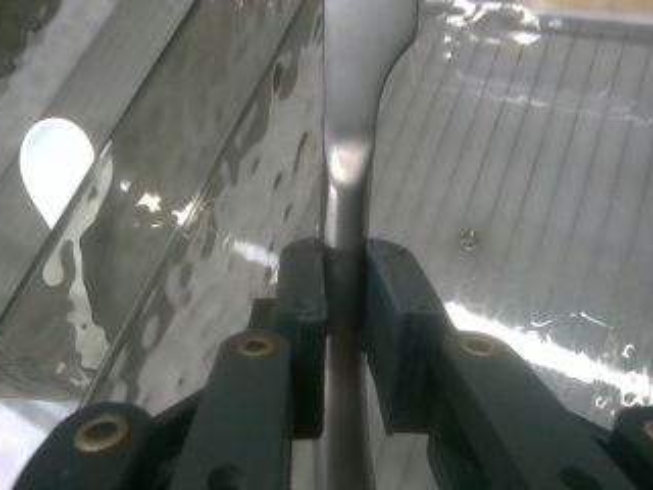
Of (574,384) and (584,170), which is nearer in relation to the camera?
(574,384)

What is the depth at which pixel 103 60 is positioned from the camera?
0.906 ft

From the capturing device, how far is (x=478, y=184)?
0.648ft

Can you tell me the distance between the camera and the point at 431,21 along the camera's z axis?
0.770 feet

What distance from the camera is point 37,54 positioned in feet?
0.844

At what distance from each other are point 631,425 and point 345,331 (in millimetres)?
49

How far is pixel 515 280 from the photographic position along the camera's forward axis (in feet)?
0.591

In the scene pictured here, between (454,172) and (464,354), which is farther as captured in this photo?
(454,172)

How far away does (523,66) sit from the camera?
0.215 metres

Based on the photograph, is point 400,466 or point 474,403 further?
point 400,466

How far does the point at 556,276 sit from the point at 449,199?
0.052 m

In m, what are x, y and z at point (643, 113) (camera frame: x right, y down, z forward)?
(0.135, -0.056, 0.195)

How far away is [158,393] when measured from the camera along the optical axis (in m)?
0.191

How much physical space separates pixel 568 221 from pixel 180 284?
0.170 m

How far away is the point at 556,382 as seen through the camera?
164 mm

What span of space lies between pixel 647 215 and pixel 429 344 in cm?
15.5

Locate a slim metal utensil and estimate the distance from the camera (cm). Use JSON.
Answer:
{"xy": [349, 154], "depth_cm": 8.8}

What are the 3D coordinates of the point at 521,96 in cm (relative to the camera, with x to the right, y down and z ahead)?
(9.0, -6.8, 20.9)
